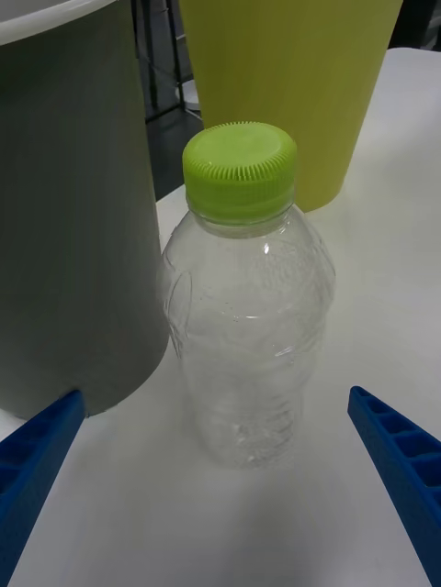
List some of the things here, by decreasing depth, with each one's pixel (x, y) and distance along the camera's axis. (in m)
- yellow bin: [307, 69]; 0.279 m
- gray bin: [80, 308]; 0.183 m
- clear plastic bottle: [247, 284]; 0.110 m

